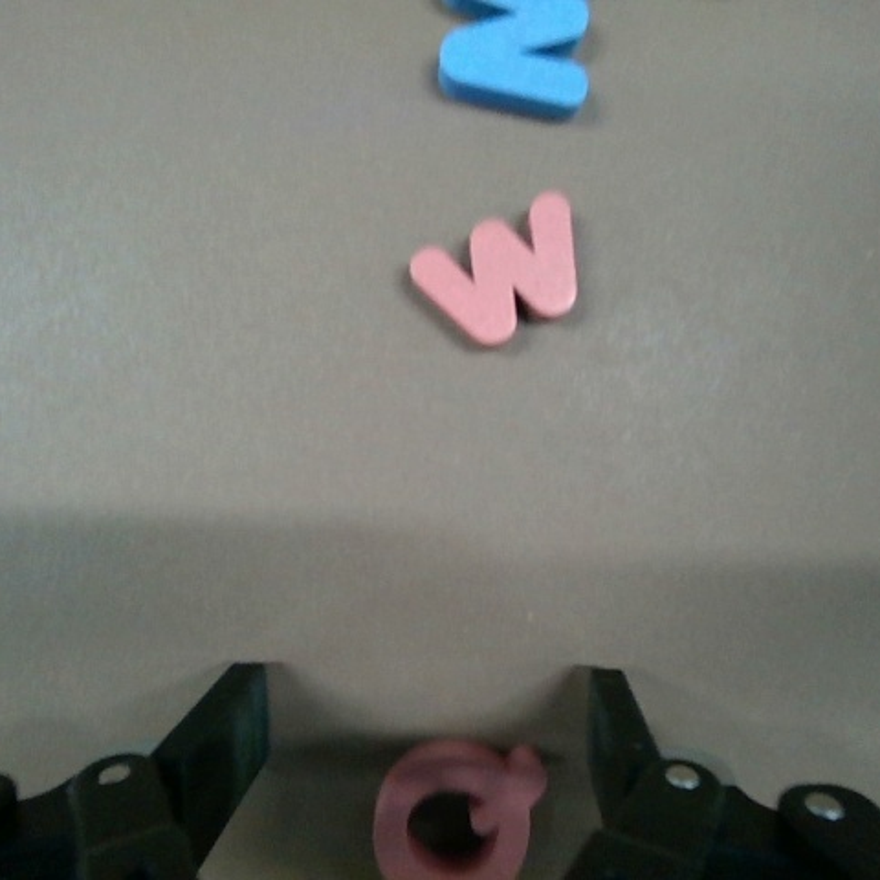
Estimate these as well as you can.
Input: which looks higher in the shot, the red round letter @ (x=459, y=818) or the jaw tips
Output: the jaw tips
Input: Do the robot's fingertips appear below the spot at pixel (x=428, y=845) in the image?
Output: no
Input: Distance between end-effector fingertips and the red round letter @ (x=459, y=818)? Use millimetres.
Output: 28 mm
